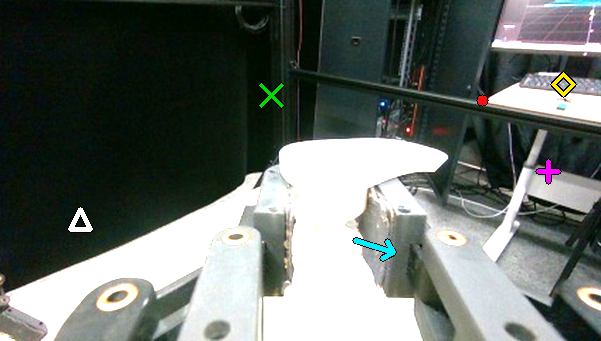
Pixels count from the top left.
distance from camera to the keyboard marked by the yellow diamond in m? 1.104
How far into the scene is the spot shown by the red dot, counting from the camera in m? 1.325
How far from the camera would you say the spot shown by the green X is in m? 1.550
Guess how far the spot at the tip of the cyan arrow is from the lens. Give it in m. 0.078
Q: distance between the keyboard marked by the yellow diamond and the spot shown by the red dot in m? 0.273
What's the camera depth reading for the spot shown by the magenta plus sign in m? 1.323
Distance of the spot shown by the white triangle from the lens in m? 1.104
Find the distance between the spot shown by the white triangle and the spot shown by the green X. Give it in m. 0.962
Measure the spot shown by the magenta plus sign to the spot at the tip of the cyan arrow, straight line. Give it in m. 1.629
